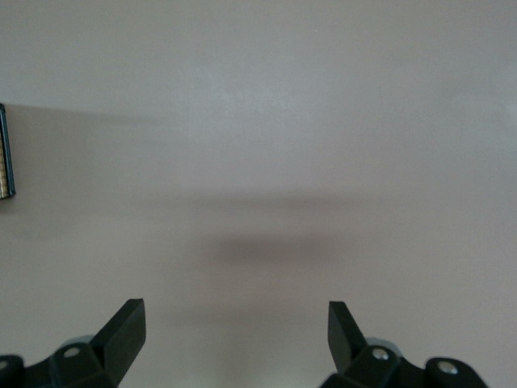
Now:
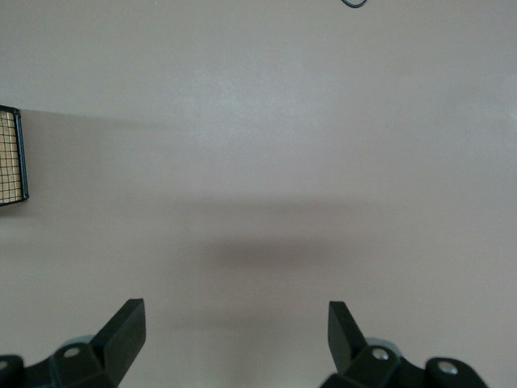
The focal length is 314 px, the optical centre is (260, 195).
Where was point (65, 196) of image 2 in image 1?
[52, 193]
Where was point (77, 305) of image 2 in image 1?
[67, 303]
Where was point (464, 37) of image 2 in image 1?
[460, 27]
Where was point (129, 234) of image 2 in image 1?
[118, 231]
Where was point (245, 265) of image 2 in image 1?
[236, 262]
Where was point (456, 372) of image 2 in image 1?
on the gripper
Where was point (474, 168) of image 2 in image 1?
[469, 162]
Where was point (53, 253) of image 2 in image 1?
[42, 250]
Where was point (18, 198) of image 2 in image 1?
[5, 195]
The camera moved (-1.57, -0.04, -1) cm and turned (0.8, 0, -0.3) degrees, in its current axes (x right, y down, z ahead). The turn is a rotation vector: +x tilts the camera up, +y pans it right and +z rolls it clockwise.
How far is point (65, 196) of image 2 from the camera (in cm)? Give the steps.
In image 1: (52, 193)
Lens distortion: small
Without the rotation = (52, 193) rotated by (-0.8, 0, 0.3) degrees = (52, 196)
Disparity in x = 52 − 65 = -13 px
Pixels from centre = 52 − 260 = -208 px
Depth = (focal length × move right − pixels from centre × move ahead) / disparity = (314 × (-1.57) − (-208) × (-1)) / (-13) = (-492.98 − 208) / (-13) = -700.98 / (-13) = 53.9 cm
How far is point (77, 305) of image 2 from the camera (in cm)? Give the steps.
In image 1: (67, 303)
Lens distortion: small
Without the rotation = (67, 303) rotated by (-0.8, 0, 0.3) degrees = (65, 307)
Disparity in x = 65 − 77 = -12 px
Pixels from centre = 65 − 260 = -195 px
Depth = (focal length × move right − pixels from centre × move ahead) / disparity = (314 × (-1.57) − (-195) × (-1)) / (-12) = (-492.98 − 195) / (-12) = -687.98 / (-12) = 57.3 cm
